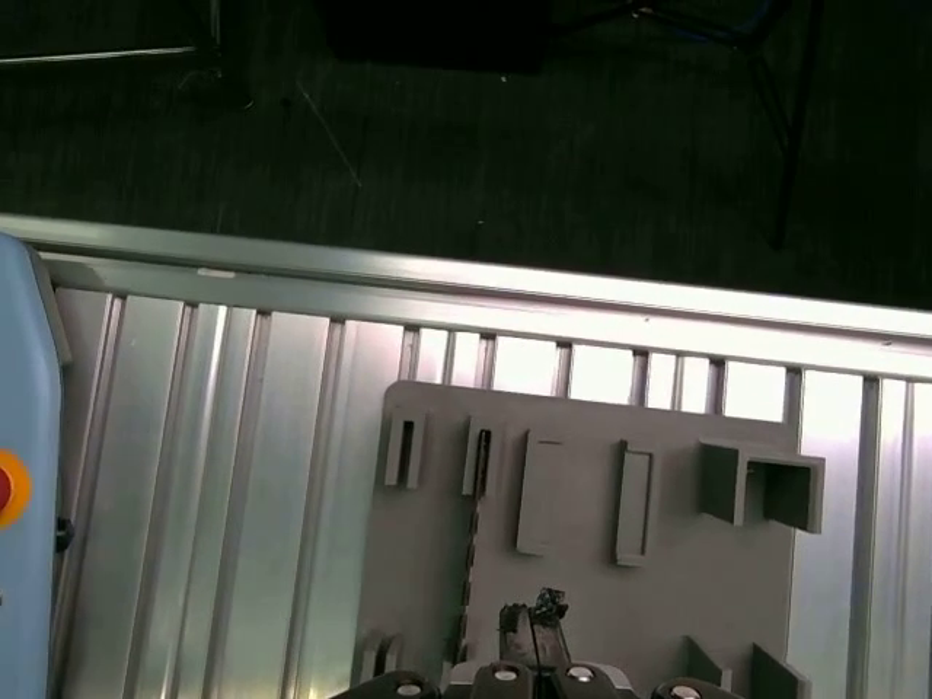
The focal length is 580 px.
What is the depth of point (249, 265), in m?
0.299
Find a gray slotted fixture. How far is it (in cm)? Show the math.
Position in the image: (658, 516)
Edges: (368, 529), (791, 559)
Size in the image = sqrt((791 - 368)^2 + (559 - 529)^2) = 424 px
Actual size: about 21.1 cm
Distance = focal length * actual size / size in the image = 580 * 21.1 / 424 = 28.9 cm
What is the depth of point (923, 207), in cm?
108.3
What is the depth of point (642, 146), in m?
1.089
